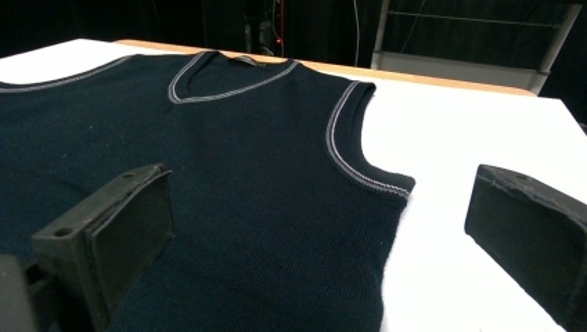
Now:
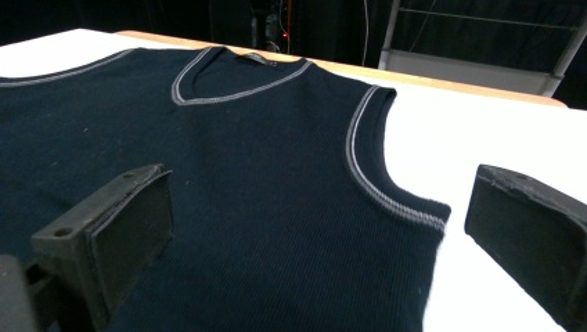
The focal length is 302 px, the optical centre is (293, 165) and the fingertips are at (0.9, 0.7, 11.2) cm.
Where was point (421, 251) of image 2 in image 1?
[386, 213]
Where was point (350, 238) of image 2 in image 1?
[326, 206]
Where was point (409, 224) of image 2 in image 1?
[376, 193]
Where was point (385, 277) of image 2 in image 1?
[353, 234]
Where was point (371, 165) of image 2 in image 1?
[348, 148]
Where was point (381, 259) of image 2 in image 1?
[351, 221]
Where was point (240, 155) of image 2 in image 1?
[231, 144]
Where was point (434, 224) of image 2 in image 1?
[398, 193]
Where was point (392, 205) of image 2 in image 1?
[364, 179]
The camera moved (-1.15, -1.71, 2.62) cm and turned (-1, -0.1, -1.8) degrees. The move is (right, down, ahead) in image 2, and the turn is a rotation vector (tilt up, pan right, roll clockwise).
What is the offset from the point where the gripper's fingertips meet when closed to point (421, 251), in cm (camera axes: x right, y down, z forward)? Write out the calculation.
Same point in image 1: (386, 213)
Lens distortion: small
Without the rotation = (386, 213) rotated by (1, 0.1, 1.8) degrees = (385, 211)
Parallax in y = 211 − 251 = -40 px
Pixels from centre = 211 − 165 = 46 px
Depth = (focal length × move down − pixels from centre × move ahead) / parallax = (302 × (-1.71) − 46 × 2.62) / (-40) = (-516.42 − 120.52) / (-40) = -636.94 / (-40) = 15.9 cm
Right of the camera = (x − centre x) × depth / focal length = (421 − 293) × 15.9 / 302 = 6.7 cm
Down from the camera = (y − centre y) × depth / focal length = (251 − 165) × 15.9 / 302 = 4.5 cm
Offset = (right, down, depth) − fingertips = (6.7, 4.5, 15.9) − (0.9, 0.7, 11.2) = (5.8, 3.8, 4.7) cm
Between the fingers? no
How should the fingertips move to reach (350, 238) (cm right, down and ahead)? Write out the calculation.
Same point in image 1: (326, 206)
Lens distortion: small
Without the rotation = (326, 206) rotated by (1, 0.1, 1.8) degrees = (325, 202)
Parallax in y = 202 − 238 = -36 px
Pixels from centre = 202 − 165 = 37 px
Depth = (focal length × move down − pixels from centre × move ahead) / parallax = (302 × (-1.71) − 37 × 2.62) / (-36) = (-516.42 − 96.94) / (-36) = -613.36 / (-36) = 17.0 cm
Right of the camera = (x − centre x) × depth / focal length = (350 − 293) × 17.0 / 302 = 3.2 cm
Down from the camera = (y − centre y) × depth / focal length = (238 − 165) × 17.0 / 302 = 4.1 cm
Offset = (right, down, depth) − fingertips = (3.2, 4.1, 17.0) − (0.9, 0.7, 11.2) = (2.3, 3.4, 5.8) cm
Between the fingers? no
